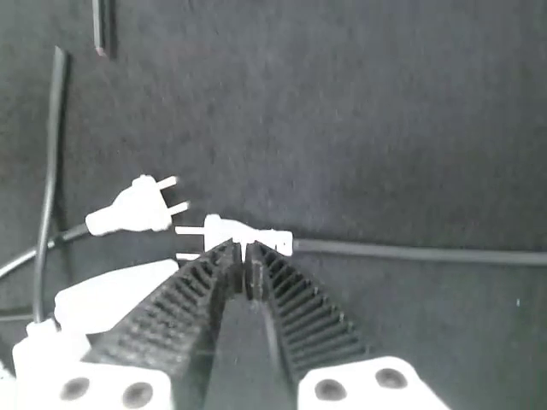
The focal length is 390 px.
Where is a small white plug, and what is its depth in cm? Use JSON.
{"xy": [139, 209], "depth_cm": 17.8}
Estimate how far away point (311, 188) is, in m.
0.17
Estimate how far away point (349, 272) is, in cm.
17.6
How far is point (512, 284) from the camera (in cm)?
16.7
